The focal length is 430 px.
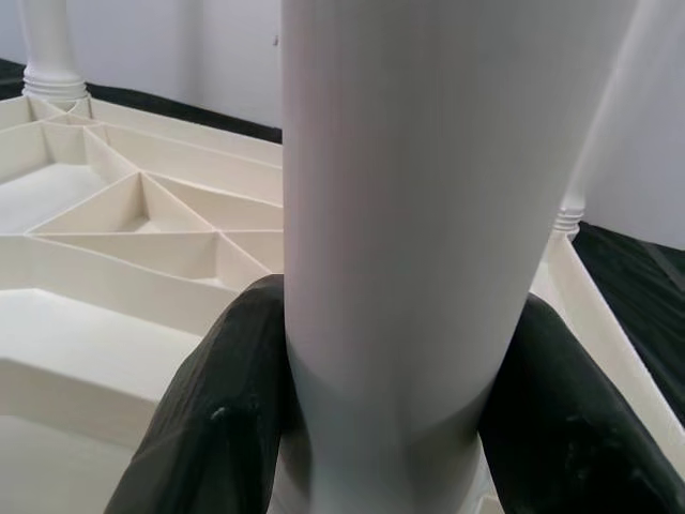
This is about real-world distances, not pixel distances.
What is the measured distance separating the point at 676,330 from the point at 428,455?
34.6cm

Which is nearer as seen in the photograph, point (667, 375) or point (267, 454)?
point (267, 454)

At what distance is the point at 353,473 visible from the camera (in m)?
0.068

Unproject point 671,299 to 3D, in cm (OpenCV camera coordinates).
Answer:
(28.1, 4.1, 36.9)

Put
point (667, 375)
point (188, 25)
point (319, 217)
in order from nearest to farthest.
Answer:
1. point (319, 217)
2. point (667, 375)
3. point (188, 25)

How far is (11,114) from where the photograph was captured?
36.8 centimetres

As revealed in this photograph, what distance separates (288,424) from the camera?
2.80 inches

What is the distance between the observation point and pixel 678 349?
0.959 ft

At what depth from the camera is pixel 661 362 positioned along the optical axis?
0.904ft

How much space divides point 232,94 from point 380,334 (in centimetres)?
53.2

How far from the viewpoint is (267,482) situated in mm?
60

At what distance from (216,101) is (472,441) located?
0.545 meters

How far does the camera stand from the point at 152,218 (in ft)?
0.971

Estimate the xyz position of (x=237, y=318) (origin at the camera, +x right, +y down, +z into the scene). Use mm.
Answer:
(-16, 10, 66)

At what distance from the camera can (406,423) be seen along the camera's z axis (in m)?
0.062

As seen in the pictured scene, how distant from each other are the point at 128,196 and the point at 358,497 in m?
0.277

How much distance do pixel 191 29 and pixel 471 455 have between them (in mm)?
568

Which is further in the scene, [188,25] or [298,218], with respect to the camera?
[188,25]

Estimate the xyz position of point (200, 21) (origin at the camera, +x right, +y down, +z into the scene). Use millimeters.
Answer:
(-166, -269, 505)

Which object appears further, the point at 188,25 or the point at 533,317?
the point at 188,25

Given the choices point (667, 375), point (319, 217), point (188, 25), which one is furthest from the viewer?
point (188, 25)

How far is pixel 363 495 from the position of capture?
69mm
